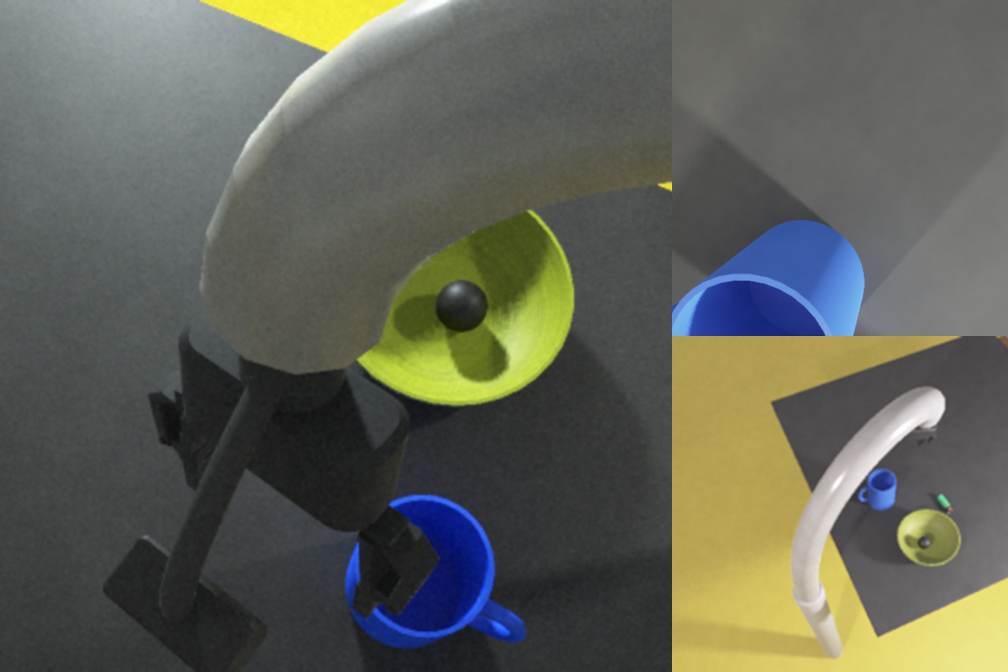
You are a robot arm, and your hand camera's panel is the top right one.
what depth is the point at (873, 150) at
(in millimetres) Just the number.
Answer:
287
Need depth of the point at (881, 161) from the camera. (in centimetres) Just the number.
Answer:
28.7
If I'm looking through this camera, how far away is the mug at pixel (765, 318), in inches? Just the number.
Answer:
12.0
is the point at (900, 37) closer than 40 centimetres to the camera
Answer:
yep
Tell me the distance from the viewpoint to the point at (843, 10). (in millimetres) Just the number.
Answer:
281
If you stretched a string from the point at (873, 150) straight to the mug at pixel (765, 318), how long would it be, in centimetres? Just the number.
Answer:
14.1
